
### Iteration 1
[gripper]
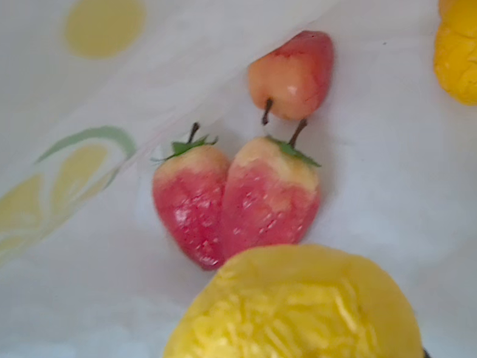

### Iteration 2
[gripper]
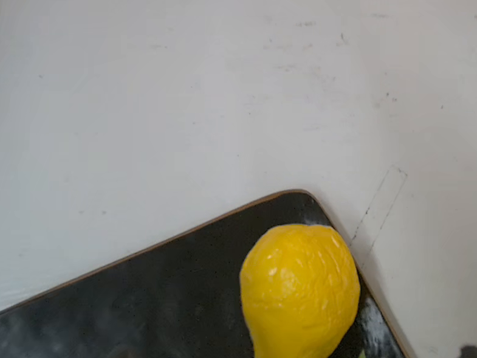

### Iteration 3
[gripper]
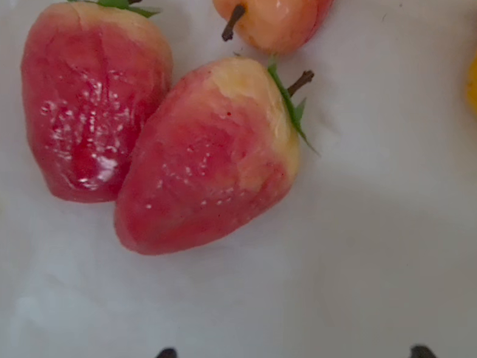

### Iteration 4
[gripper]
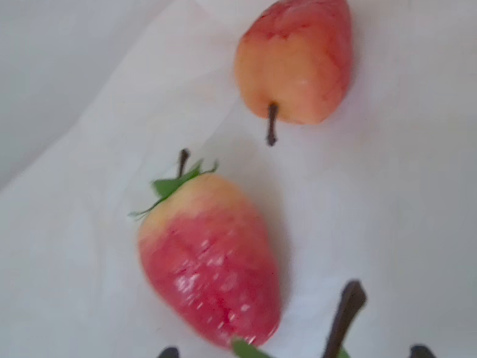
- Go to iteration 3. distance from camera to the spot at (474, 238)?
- 17.1 centimetres
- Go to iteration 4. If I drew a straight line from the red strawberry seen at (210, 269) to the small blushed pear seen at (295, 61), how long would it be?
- 8.6 centimetres
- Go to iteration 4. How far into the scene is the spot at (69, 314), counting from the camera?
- 27.4 centimetres
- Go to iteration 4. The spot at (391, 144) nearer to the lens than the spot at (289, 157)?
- yep
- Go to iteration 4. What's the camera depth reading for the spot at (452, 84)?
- 16.5 centimetres
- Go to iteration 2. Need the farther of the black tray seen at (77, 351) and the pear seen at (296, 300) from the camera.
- the black tray
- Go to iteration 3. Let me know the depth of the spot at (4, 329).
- 17.4 centimetres
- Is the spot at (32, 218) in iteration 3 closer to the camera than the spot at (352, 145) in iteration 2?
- yep
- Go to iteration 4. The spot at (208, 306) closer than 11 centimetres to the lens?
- nope
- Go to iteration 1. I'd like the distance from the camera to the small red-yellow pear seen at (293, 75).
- 24.5 centimetres
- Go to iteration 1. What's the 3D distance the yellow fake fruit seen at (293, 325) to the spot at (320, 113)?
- 22.1 centimetres
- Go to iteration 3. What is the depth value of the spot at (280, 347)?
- 16.6 centimetres
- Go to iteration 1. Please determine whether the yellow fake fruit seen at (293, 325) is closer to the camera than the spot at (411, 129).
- yep
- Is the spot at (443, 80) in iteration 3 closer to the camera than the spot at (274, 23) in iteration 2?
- yep
